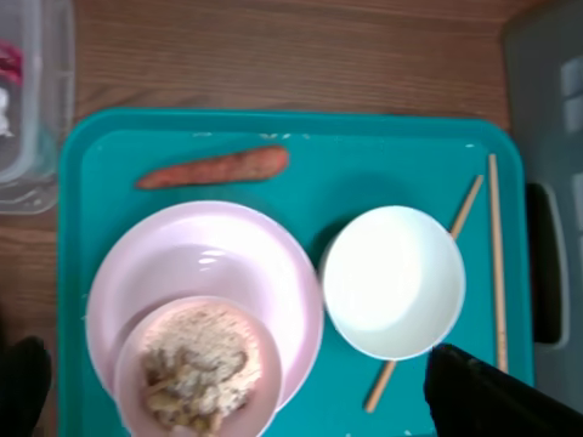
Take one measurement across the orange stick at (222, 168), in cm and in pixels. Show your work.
Physical size ≈ 12.3 cm
Endpoints: (137, 181), (288, 159)
Apparent size = √((288 - 137)² + (181 - 159)²) = 153 px
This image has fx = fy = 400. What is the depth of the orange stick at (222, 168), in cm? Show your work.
Depth = focal length · physical size / apparent size = 400 · 12.3 / 153 = 32.2 cm
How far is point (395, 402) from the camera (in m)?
0.35
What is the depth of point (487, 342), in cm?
36.9
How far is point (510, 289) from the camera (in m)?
0.37
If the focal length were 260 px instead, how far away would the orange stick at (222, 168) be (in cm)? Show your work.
Depth = focal length · physical size / apparent size = 260 · 12.3 / 153 = 20.9 cm
